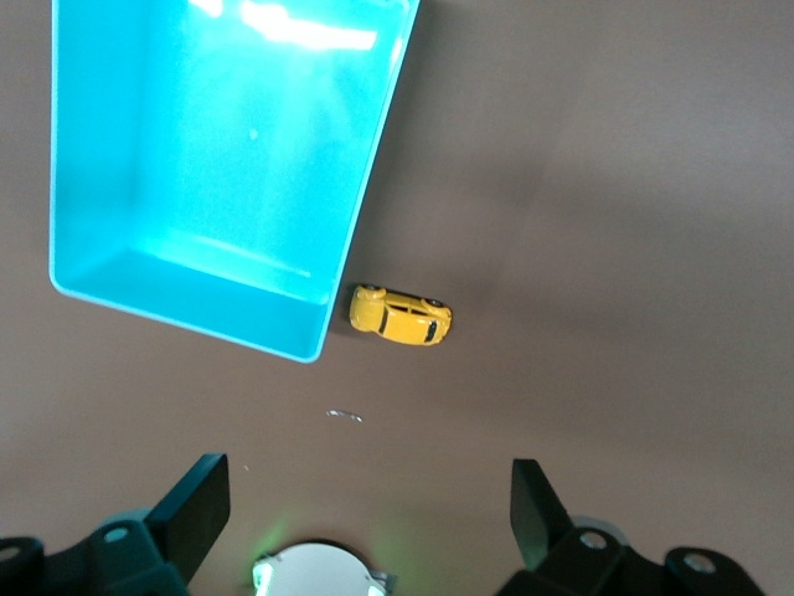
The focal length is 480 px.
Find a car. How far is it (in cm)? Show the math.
Location: (401, 317)
Edges: (350, 305), (449, 328)
Span in pixels = sqrt((449 - 350)^2 + (328 - 305)^2) = 102 px
True span: about 10.5 cm
Depth = focal length * true span / span in pixels = 480 * 10.5 / 102 = 49.4 cm
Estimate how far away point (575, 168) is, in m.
0.46
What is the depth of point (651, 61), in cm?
41.7
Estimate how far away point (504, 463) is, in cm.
59.7
